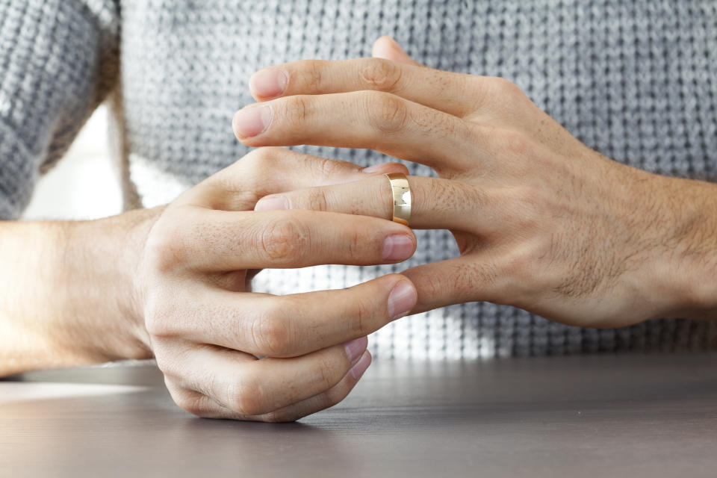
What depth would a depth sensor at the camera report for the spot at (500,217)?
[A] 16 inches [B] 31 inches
A

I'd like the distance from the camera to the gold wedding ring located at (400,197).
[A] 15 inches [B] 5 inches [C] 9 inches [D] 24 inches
A

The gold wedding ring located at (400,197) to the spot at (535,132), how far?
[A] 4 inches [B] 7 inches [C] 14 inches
A

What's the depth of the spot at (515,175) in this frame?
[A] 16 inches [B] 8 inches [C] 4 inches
A

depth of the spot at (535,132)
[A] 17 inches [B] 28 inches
A

